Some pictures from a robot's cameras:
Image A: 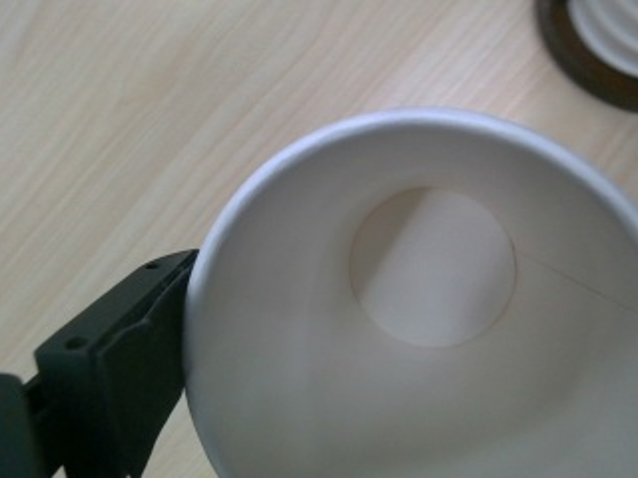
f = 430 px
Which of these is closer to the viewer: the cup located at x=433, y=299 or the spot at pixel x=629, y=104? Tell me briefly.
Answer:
The cup located at x=433, y=299, by the look of it.
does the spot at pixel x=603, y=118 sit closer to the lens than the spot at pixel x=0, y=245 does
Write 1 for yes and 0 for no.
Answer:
1
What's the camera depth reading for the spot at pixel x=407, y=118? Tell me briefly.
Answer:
Depth: 5.9 cm.
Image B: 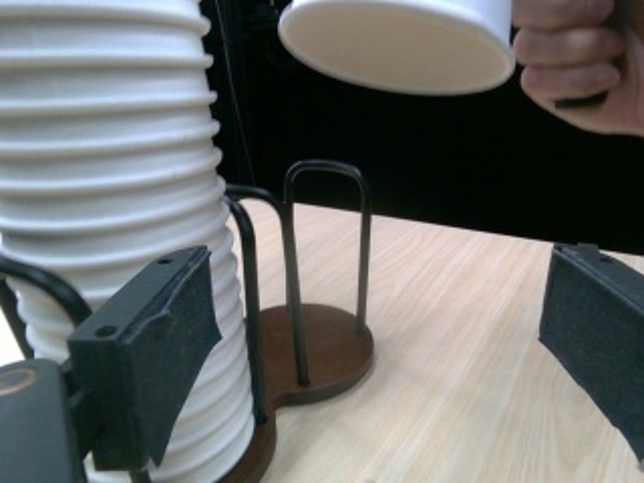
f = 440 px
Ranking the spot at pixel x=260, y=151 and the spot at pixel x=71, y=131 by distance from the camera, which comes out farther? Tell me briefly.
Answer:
The spot at pixel x=260, y=151, it's more distant.
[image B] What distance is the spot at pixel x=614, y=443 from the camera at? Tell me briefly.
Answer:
Its depth is about 22.5 cm.
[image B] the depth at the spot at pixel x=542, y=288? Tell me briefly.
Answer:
Around 39.1 cm.
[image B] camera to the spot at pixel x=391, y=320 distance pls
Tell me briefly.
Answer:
34.9 cm or so.
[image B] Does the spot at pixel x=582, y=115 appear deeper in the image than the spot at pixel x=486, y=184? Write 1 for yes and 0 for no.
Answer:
0
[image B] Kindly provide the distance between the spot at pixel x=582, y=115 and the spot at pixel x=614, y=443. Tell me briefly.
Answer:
It's about 17.7 cm.
